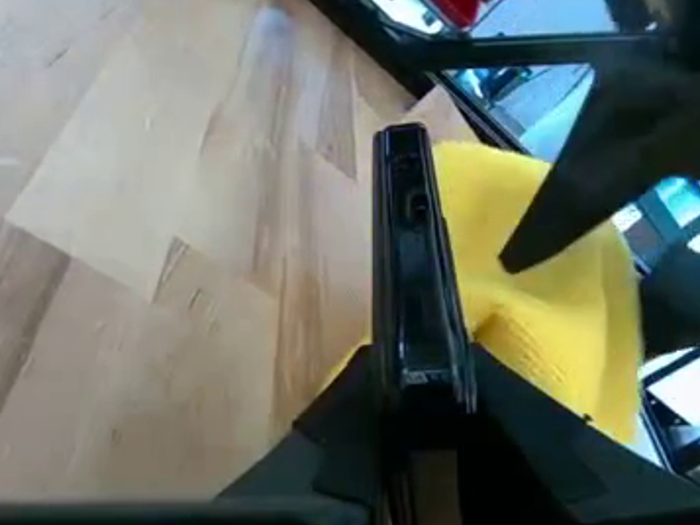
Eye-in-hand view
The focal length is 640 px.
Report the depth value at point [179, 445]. It's about 163 mm away.
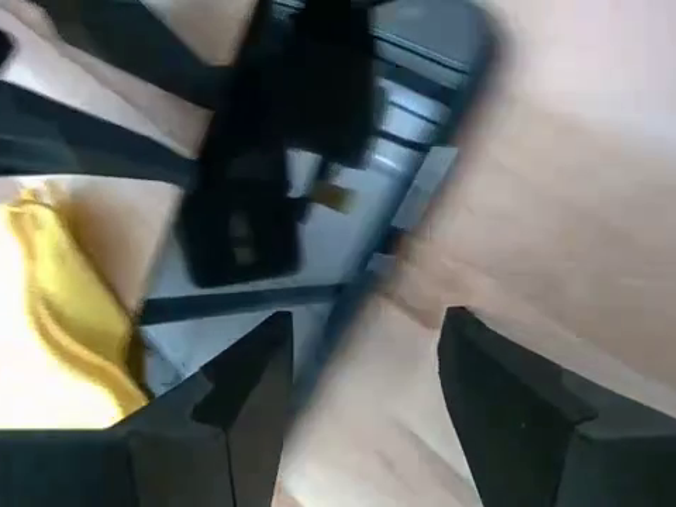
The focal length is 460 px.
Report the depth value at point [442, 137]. It's about 115 mm away.
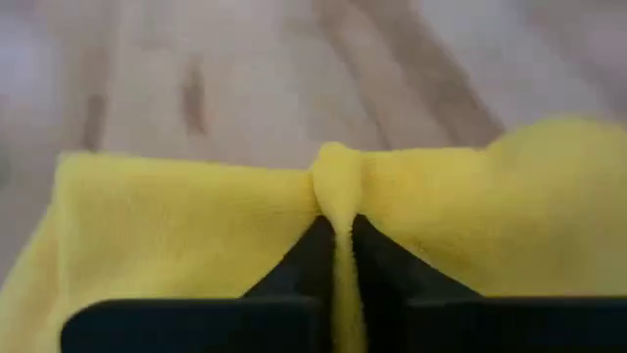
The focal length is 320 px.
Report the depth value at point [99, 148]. It's about 127 mm away.
